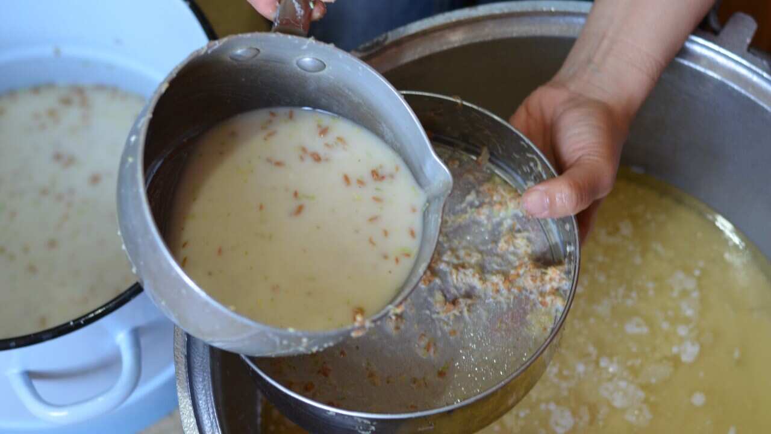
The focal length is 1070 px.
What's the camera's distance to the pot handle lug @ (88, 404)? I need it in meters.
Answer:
Estimated at 0.838 meters.
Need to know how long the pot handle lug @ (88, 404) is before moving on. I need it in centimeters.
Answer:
About 9.5 centimeters, I think.
